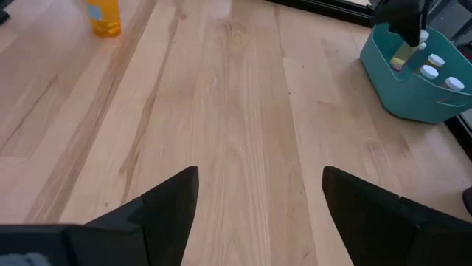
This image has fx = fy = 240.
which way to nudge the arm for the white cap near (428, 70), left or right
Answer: Right.
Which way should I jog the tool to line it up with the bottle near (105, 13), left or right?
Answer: Left.
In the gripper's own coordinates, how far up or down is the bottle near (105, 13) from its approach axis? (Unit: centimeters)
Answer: Up: 9.6 cm.
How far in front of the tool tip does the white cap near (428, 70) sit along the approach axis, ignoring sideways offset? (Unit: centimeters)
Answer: 30.1 cm.
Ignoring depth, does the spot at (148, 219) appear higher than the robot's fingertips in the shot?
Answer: No.
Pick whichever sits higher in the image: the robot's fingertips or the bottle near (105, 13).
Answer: The bottle near (105, 13).
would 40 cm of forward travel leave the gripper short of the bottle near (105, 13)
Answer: No.
